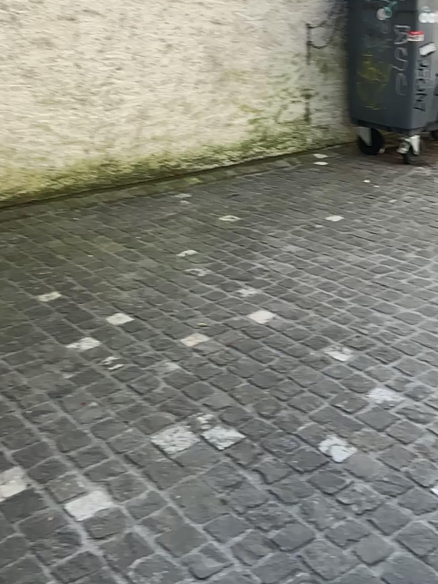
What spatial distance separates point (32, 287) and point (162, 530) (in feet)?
5.66

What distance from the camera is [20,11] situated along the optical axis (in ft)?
14.1

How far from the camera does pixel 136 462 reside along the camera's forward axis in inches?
90.3

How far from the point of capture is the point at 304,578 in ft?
6.07

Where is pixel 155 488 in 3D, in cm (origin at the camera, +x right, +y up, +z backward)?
(-17, -52, -218)

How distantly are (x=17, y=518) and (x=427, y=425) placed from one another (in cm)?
118

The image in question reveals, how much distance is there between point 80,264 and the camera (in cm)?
372

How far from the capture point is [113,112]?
4.76 metres

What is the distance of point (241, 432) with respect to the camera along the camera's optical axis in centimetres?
240

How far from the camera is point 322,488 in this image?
214 cm

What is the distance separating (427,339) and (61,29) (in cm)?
280

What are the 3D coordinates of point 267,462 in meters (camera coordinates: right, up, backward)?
(0.14, -0.47, -2.26)

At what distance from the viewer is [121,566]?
191 cm

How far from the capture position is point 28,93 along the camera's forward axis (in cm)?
445

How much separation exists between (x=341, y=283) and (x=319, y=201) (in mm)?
1255

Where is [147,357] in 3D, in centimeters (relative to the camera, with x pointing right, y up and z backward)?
(-25, -23, -286)

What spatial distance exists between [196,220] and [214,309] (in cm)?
119
